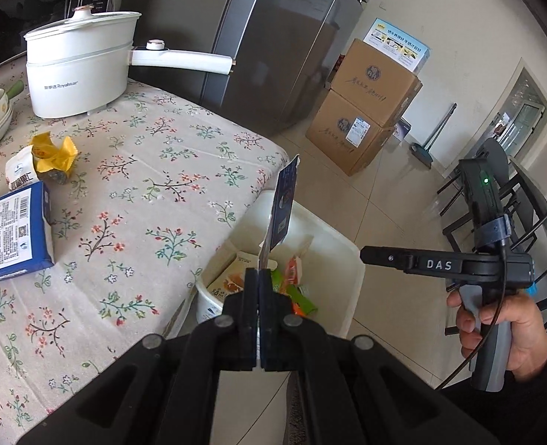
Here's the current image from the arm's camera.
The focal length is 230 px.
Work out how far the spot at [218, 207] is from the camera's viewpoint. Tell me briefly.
About 259mm.

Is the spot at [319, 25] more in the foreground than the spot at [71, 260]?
Nope.

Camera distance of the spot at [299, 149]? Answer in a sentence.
The spot at [299, 149] sits about 1036mm away.

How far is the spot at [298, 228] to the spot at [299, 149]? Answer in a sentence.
It's about 719mm.

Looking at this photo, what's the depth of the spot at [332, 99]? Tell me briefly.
949mm from the camera.

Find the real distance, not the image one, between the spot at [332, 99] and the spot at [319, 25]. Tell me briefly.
Around 417mm.

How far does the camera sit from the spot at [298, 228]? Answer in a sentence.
The spot at [298, 228] sits about 414mm away.

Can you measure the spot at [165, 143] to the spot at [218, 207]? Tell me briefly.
About 139mm.

